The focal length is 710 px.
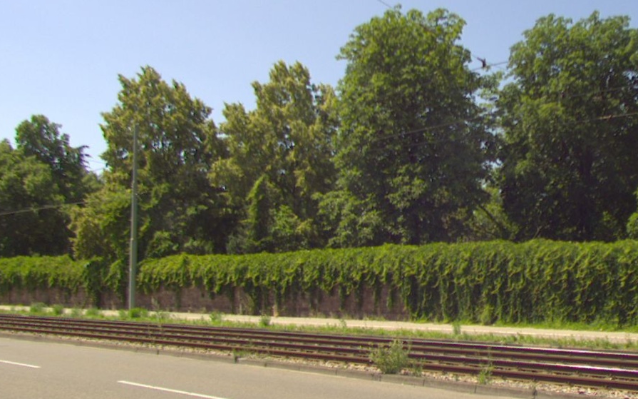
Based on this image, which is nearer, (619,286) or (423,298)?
(619,286)

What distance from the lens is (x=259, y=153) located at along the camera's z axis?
4804 cm

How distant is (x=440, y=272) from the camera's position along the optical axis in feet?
85.4

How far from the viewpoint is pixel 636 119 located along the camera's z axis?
31.0 m

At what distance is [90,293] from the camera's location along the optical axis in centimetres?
4725

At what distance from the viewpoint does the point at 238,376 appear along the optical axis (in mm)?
12606

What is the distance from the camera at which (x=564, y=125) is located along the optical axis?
29.2 metres

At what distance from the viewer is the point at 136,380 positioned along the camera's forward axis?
479 inches

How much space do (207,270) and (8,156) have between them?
40.9m

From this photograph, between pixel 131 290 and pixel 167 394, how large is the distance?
33310 mm

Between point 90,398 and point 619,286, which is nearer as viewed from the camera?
point 90,398

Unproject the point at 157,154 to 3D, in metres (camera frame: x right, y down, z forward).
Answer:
(-10.14, -2.67, 47.87)

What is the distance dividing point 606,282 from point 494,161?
11026 mm

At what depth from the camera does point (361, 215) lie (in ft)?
106

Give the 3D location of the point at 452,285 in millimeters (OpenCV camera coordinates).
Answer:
(4949, 3061, 25794)

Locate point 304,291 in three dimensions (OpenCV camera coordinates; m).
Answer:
(-0.58, 3.99, 31.83)

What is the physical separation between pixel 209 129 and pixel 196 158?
2.27 m

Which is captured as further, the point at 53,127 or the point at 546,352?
the point at 53,127

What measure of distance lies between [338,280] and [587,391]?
20.3 metres

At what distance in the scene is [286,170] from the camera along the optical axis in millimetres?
44924

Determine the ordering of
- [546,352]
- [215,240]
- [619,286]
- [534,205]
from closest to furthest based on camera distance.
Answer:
[546,352] < [619,286] < [534,205] < [215,240]

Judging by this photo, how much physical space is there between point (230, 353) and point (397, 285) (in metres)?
11.4

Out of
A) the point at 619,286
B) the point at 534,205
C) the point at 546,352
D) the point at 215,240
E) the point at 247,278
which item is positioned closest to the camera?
the point at 546,352
